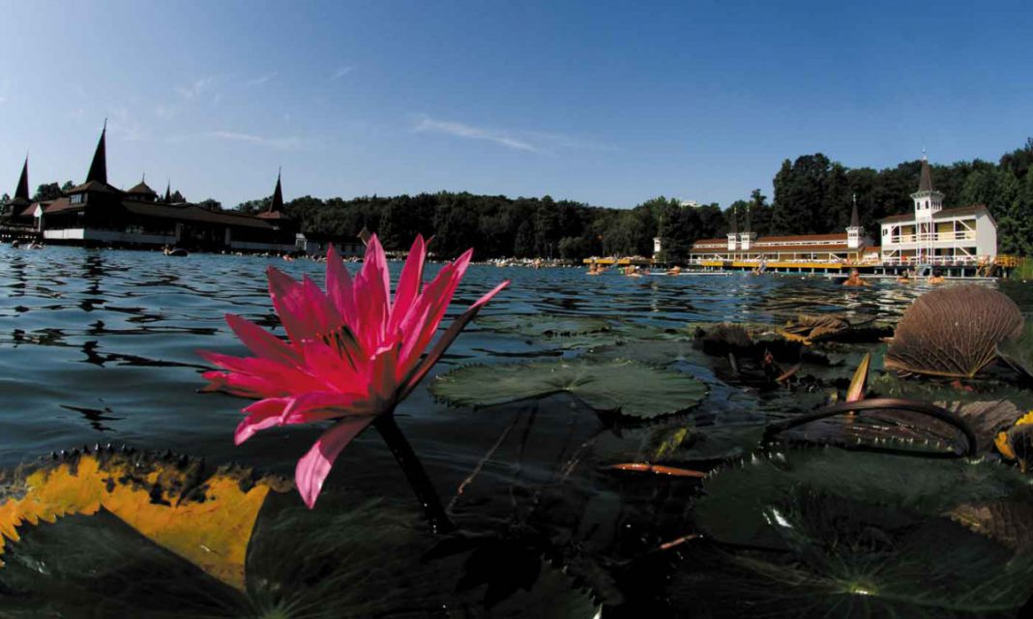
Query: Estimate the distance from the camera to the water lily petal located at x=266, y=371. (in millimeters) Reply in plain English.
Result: From the lens, the water lily petal located at x=266, y=371 is about 349 mm away.
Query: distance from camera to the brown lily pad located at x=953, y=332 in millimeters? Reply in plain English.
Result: The distance between the lens and the brown lily pad located at x=953, y=332 is 841 mm.
